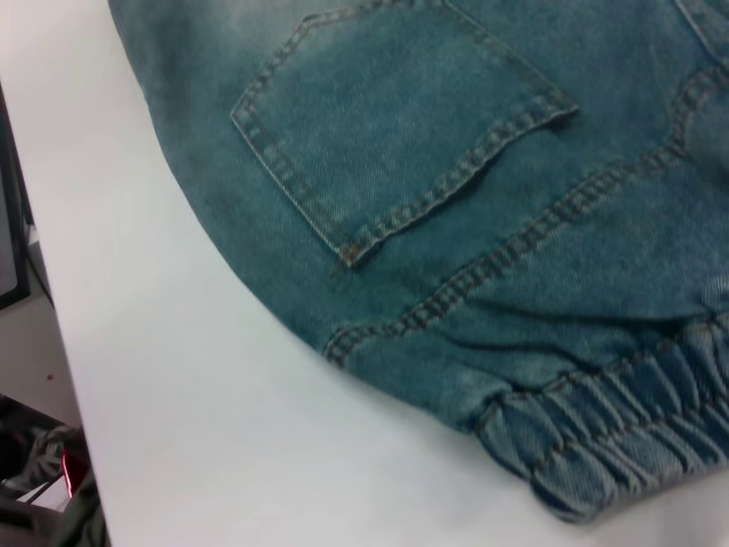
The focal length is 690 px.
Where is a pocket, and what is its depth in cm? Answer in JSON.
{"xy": [388, 99], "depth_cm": 33.0}
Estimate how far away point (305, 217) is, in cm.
30.7
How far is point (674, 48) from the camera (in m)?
0.301
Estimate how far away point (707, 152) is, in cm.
26.8
